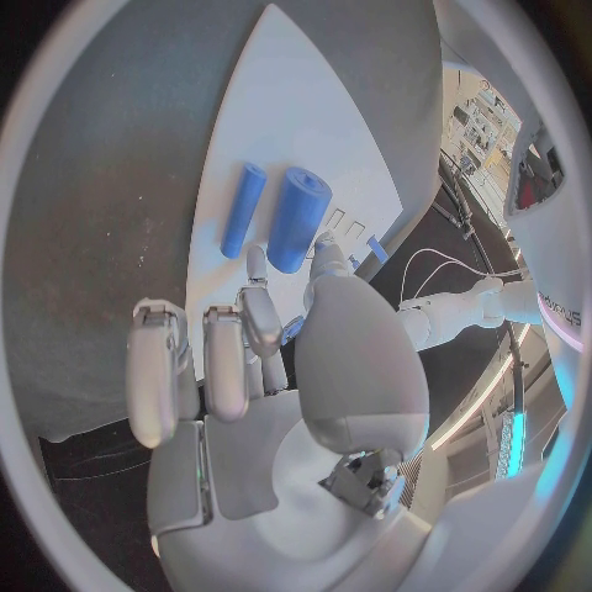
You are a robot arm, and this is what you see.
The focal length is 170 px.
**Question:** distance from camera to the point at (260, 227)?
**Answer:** 12.6 cm

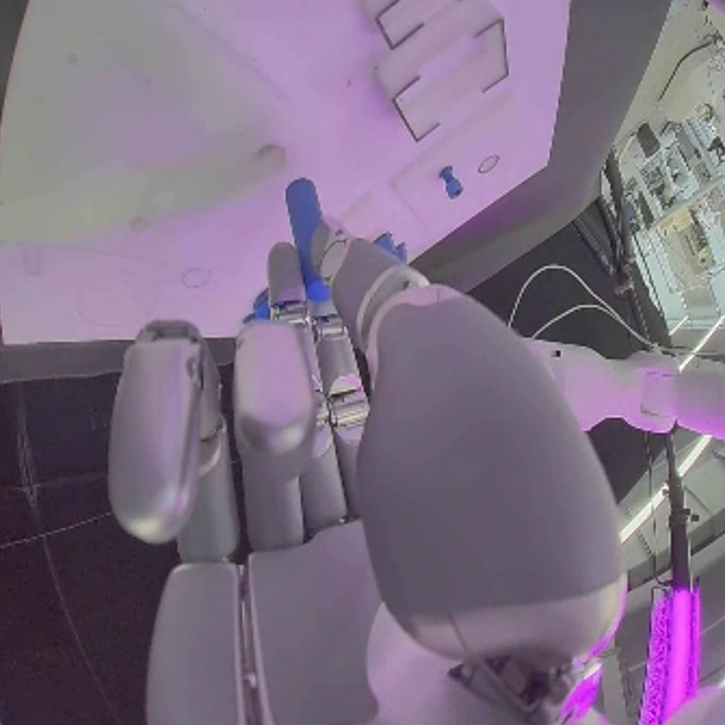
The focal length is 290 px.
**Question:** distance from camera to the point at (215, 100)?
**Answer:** 10.5 cm

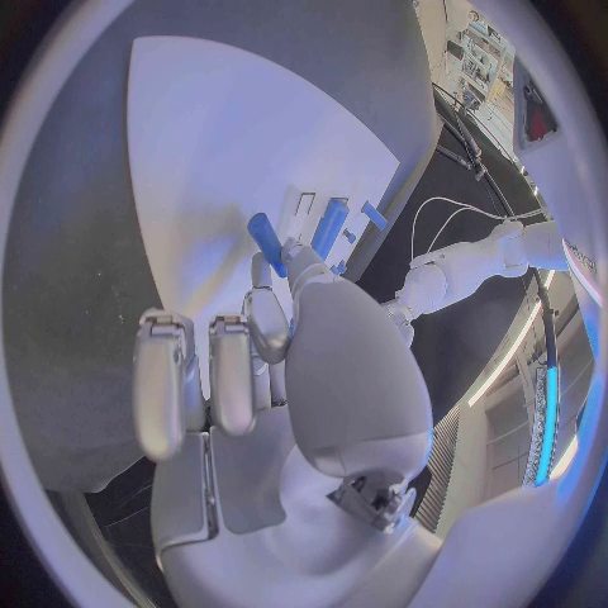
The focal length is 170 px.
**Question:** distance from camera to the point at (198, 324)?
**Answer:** 15.4 cm

